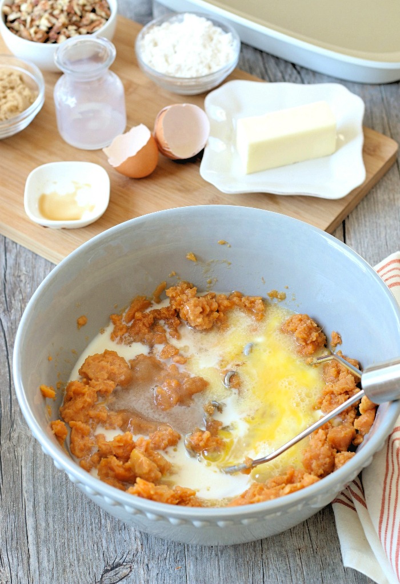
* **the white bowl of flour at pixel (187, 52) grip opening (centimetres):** 10.2
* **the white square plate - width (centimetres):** 14.3
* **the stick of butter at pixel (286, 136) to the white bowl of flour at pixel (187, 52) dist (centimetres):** 15.5
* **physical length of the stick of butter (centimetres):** 9.3
